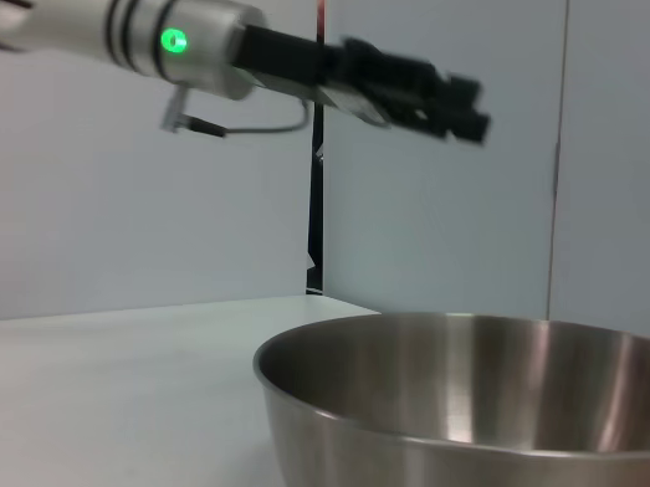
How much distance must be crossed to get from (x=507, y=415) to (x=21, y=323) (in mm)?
558

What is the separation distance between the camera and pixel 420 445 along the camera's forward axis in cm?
25.6

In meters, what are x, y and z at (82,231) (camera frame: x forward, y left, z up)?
(0.833, 0.265, 0.013)

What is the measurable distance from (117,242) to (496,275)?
421mm

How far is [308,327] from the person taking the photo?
40.6 centimetres

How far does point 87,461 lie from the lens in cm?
44.5

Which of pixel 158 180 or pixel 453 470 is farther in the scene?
pixel 158 180

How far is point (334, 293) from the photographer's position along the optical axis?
1001 millimetres

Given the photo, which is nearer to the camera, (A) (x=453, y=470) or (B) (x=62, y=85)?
(A) (x=453, y=470)

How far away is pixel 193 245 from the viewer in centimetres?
90.6

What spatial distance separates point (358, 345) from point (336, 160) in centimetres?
57.5

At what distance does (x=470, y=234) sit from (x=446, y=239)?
37 mm

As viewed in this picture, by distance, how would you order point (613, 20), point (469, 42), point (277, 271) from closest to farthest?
point (613, 20)
point (469, 42)
point (277, 271)

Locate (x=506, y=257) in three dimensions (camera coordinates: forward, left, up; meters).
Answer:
(0.728, -0.176, -0.014)

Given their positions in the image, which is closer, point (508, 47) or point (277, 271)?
point (508, 47)

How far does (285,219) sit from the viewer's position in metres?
0.97

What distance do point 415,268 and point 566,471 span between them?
0.61 meters

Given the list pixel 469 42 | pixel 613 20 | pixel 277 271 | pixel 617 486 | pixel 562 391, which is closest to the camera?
pixel 617 486

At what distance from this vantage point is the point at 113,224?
33.44 inches

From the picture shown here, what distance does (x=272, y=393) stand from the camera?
304mm

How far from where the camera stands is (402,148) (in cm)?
85.5

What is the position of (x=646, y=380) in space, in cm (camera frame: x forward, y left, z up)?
(38.0, -16.3, -7.0)

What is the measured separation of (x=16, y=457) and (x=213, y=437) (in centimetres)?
11.6
